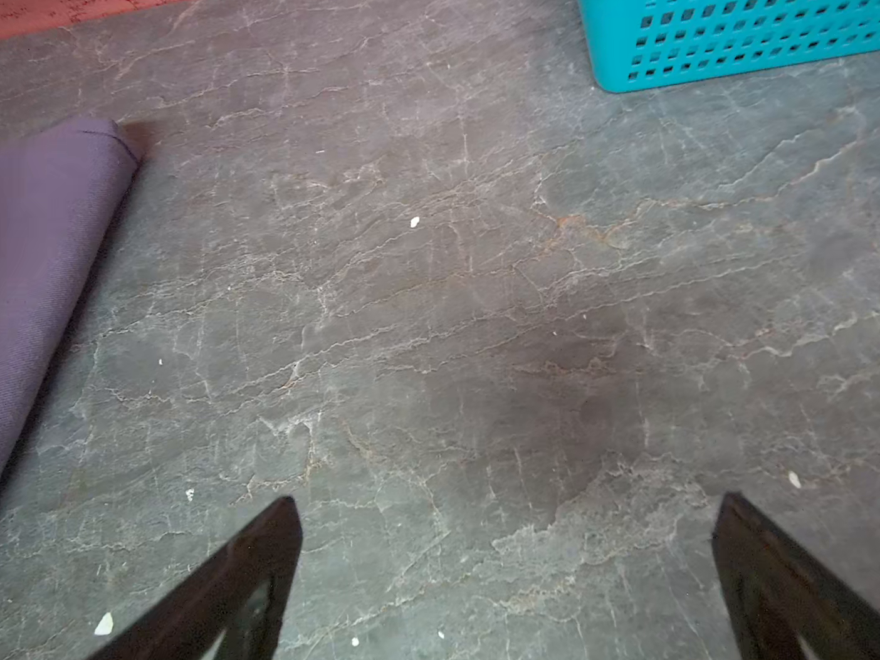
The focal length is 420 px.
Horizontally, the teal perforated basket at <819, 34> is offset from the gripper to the right.
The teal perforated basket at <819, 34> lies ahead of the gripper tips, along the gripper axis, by 220 millimeters.
